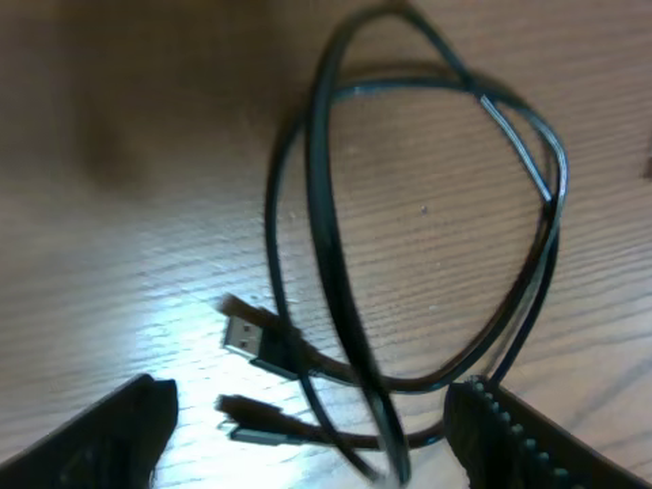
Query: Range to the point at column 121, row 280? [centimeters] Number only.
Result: 14.8
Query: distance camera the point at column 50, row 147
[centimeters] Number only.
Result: 13.2
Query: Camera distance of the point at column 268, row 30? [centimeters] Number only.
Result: 14.4
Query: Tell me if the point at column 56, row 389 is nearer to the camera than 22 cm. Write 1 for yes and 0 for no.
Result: 1
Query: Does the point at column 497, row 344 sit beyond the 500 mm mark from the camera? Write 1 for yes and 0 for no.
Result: 0
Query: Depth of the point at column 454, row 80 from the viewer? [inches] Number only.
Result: 6.6
